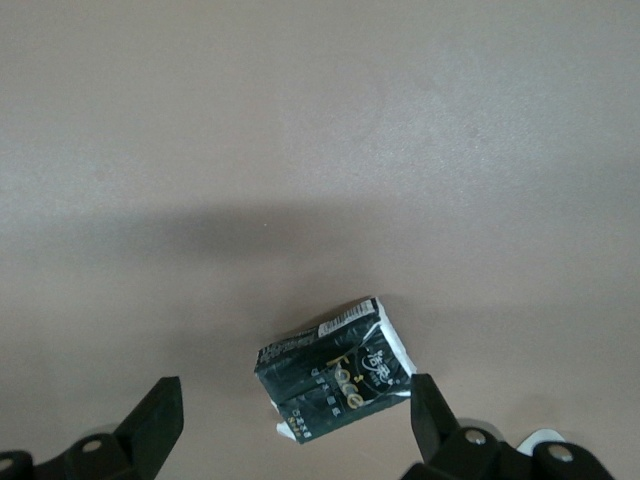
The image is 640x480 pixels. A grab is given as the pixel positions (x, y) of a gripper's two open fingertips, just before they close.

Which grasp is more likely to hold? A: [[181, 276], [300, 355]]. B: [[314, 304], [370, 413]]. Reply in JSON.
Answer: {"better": "B", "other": "finger_hits_object"}

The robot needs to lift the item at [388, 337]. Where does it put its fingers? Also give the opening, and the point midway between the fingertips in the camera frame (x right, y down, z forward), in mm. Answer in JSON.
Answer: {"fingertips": [[321, 285], [380, 423]], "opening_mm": 89, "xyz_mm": [16, 64, 217]}

